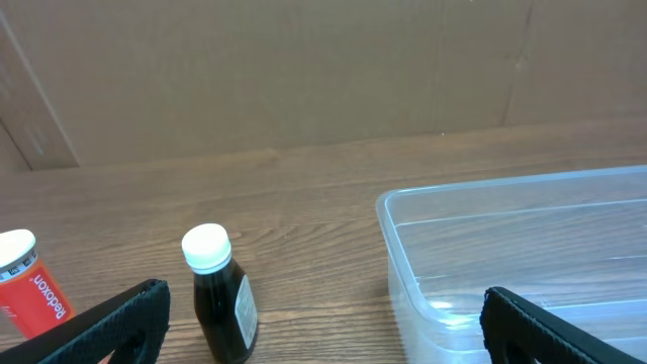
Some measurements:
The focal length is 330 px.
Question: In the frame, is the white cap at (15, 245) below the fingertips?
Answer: No

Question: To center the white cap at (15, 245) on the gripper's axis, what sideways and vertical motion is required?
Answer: Left by 17.7cm, down by 4.3cm

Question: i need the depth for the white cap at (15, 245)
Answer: 18.7cm

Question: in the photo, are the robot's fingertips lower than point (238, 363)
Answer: No

